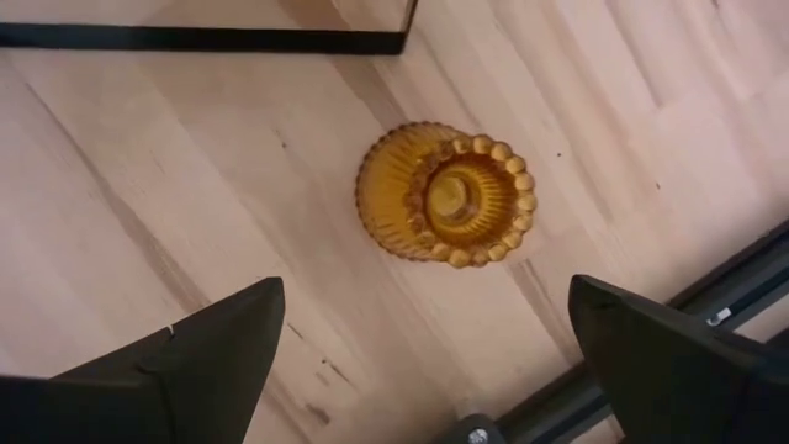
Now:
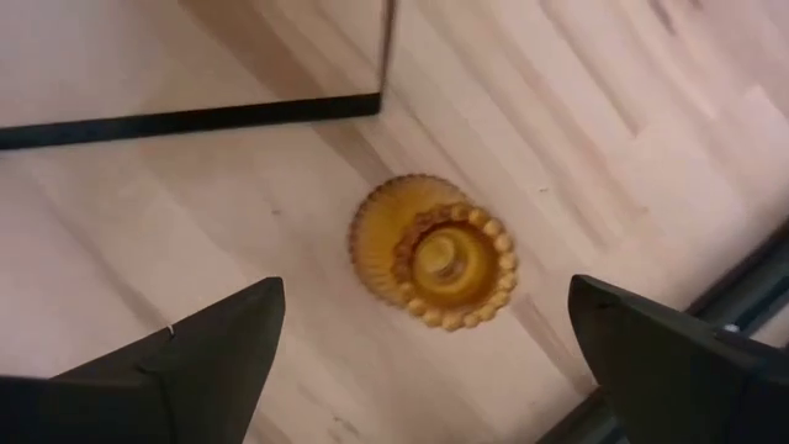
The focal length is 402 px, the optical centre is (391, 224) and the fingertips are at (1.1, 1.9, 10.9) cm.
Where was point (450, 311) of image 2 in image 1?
[460, 249]
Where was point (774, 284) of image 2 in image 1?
[775, 273]
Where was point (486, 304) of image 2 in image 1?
[497, 244]
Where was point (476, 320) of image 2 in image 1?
[485, 258]
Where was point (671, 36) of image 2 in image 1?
[713, 6]
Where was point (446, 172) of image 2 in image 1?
[463, 123]
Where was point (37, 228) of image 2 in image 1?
[33, 135]
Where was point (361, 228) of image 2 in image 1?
[370, 171]
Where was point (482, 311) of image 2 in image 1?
[492, 251]
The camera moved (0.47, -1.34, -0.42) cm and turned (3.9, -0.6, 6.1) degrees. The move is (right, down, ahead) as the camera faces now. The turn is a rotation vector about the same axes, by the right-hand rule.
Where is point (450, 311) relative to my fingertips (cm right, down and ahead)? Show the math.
Same point in image 1: (460, 249)
Lens distortion: small
Without the rotation = (460, 249) rotated by (-3.9, 0.6, -6.1) degrees = (469, 269)
Disparity in y = 269 − 311 = -42 px
Pixels from centre = 269 − 224 = 45 px
Depth = (focal length × move down − pixels from centre × move ahead) ÷ disparity = (402 × (-1.34) − 45 × (-0.42)) ÷ (-42) = (-538.68 − (-18.9)) ÷ (-42) = -519.78 ÷ (-42) = 12.4 cm
Right of the camera = (x − centre x) × depth ÷ focal length = (450 − 391) × 12.4 ÷ 402 = 1.8 cm
Down from the camera = (y − centre y) × depth ÷ focal length = (311 − 224) × 12.4 ÷ 402 = 2.7 cm
Offset = (right, down, depth) − fingertips = (1.8, 2.7, 12.4) − (1.1, 1.9, 10.9) = (0.7, 0.8, 1.5) cm
Between the fingers? maybe
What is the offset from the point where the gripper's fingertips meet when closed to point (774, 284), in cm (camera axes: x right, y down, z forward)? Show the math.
Same point in image 1: (775, 273)
Lens distortion: small
Without the rotation = (775, 273) rotated by (-3.9, 0.6, -6.1) degrees = (791, 259)
Disparity in y = 259 − 284 = -25 px
Pixels from centre = 259 − 224 = 35 px
Depth = (focal length × move down − pixels from centre × move ahead) ÷ disparity = (402 × (-1.34) − 35 × (-0.42)) ÷ (-25) = (-538.68 − (-14.7)) ÷ (-25) = -523.98 ÷ (-25) = 21.0 cm
Right of the camera ≈ 20.3 cm
Down from the camera ≈ 3.2 cm
Offset = (right, down, depth) − fingertips = (20.3, 3.2, 21.0) − (1.1, 1.9, 10.9) = (19.2, 1.3, 10.1) cm
Between the fingers? no
